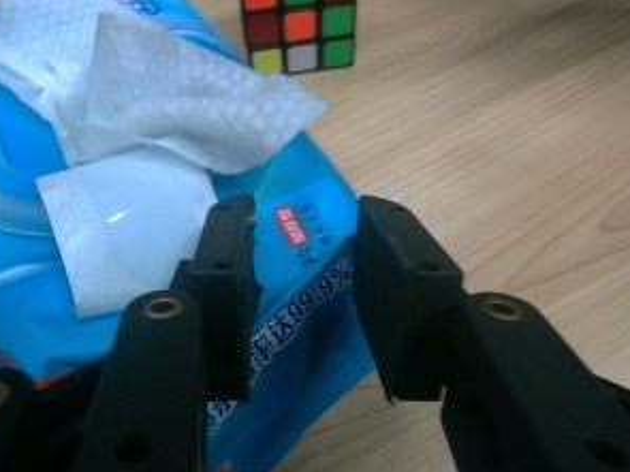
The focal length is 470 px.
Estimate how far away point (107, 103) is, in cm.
12.9
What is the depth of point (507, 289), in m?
0.17
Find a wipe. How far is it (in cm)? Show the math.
Pixel: (129, 203)
Endpoints: (59, 250), (214, 202)
Size in pixels = sqrt((214 - 59)^2 + (250 - 202)^2) = 162 px
Actual size: about 3.7 cm
Depth = focal length * actual size / size in pixels = 470 * 3.7 / 162 = 10.7 cm
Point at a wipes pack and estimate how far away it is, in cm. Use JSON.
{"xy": [18, 327], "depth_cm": 10.5}
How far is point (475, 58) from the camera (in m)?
0.24
